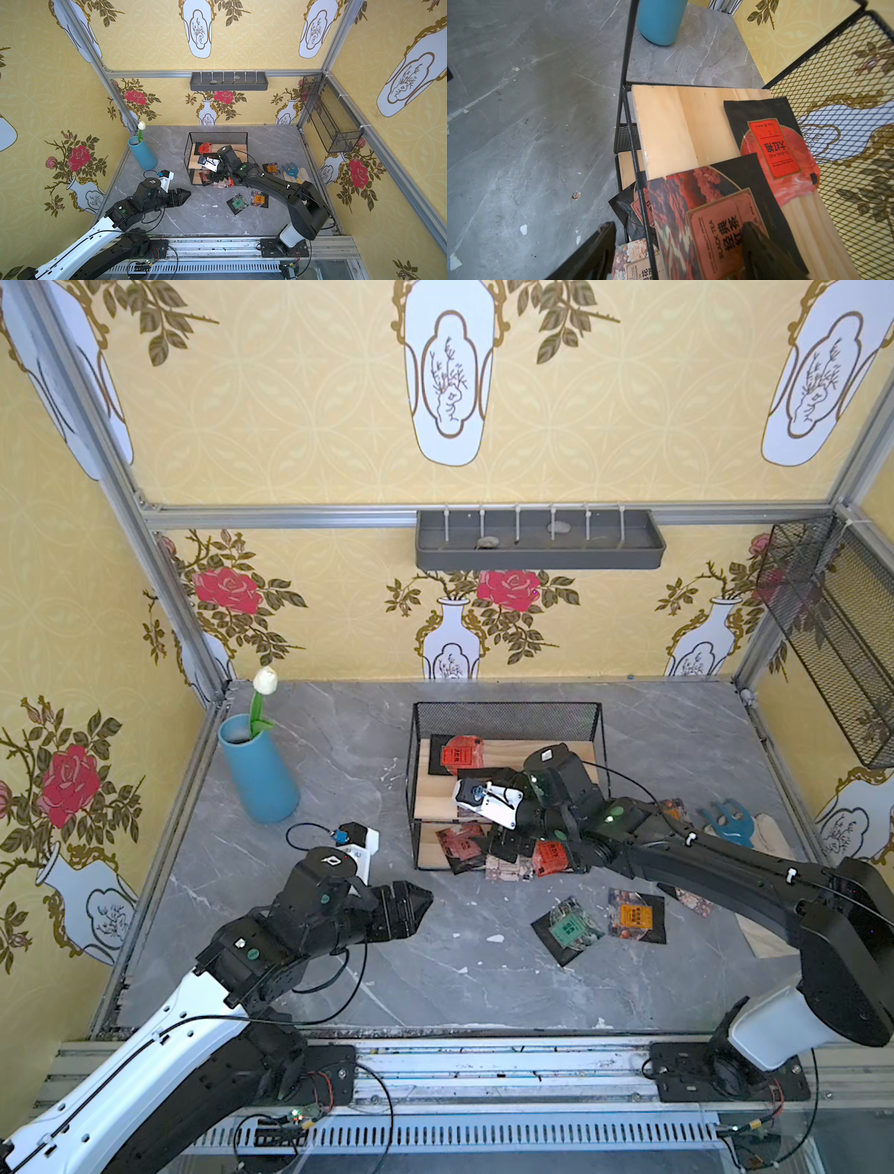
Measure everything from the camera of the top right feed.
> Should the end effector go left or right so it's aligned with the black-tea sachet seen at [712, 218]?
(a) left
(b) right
b
